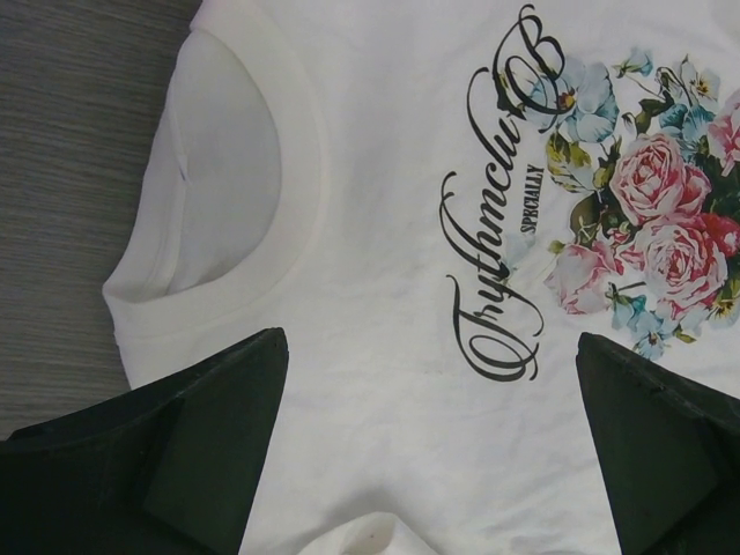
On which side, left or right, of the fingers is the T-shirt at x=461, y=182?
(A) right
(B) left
(A)
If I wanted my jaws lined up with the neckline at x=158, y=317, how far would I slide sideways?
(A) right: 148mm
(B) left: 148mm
(B)
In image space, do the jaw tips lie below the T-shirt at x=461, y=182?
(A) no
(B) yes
(B)
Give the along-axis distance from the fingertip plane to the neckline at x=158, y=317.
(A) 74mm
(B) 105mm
(A)
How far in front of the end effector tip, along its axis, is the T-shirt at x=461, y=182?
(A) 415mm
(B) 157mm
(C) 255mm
(B)
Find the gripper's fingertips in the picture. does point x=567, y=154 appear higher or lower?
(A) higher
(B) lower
(A)
